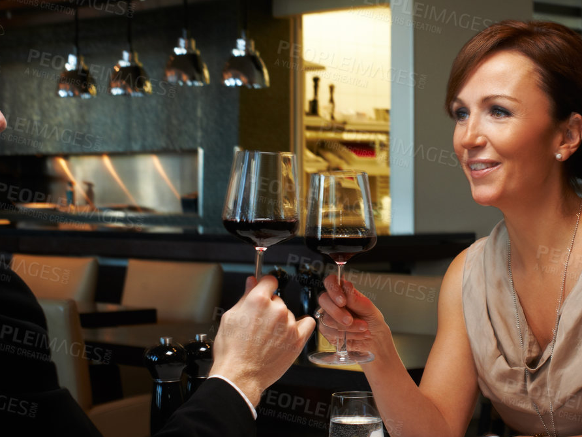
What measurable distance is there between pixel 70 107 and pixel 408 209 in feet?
14.2

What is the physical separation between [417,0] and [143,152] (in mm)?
3432

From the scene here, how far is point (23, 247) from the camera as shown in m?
6.46

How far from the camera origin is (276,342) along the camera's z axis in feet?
4.20

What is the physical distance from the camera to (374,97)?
8202mm

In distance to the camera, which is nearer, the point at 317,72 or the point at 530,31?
the point at 530,31

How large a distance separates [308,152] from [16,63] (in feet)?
11.1

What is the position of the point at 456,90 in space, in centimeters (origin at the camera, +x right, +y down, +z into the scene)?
(33, -25, 201)

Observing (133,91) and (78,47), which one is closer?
(133,91)

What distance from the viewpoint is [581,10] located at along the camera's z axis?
22.4 feet

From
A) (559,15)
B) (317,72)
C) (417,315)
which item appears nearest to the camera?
(417,315)

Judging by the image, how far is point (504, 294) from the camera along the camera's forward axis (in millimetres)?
1977

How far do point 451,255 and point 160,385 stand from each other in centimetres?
436

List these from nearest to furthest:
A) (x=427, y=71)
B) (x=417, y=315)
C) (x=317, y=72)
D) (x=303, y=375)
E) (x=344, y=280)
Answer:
(x=344, y=280)
(x=303, y=375)
(x=417, y=315)
(x=427, y=71)
(x=317, y=72)

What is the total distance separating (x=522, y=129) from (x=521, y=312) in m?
0.35

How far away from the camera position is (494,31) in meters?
1.99

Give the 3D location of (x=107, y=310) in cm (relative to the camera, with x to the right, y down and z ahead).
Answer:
(-70, 35, 392)

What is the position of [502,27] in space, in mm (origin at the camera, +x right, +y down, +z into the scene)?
(415, -374, 1987)

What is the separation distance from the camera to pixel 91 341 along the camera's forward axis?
11.2 ft

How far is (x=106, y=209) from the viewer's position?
8.89m

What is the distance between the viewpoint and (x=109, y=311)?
389 centimetres

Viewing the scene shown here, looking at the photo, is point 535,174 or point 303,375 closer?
point 535,174

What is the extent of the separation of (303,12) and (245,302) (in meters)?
6.24
